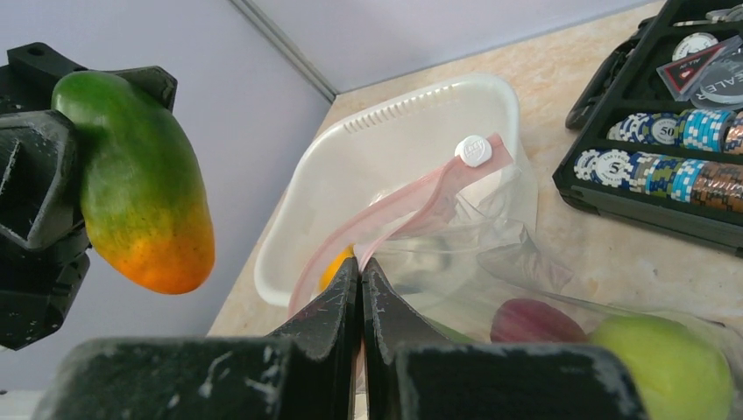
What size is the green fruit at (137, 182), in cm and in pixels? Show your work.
True size ~ 11.3 cm
Endpoints: (107, 74), (169, 293)
Size in the image = sqrt((169 - 107)**2 + (293 - 74)**2) = 228 px
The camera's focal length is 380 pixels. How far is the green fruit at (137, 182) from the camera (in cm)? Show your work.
Depth = focal length * true size / size in the image = 380 * 11.3 / 228 = 18.8 cm
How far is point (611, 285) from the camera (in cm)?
36.6
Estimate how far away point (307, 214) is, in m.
0.583
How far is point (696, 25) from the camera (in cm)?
39.6
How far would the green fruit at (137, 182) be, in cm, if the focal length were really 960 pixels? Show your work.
Depth = focal length * true size / size in the image = 960 * 11.3 / 228 = 47.6 cm
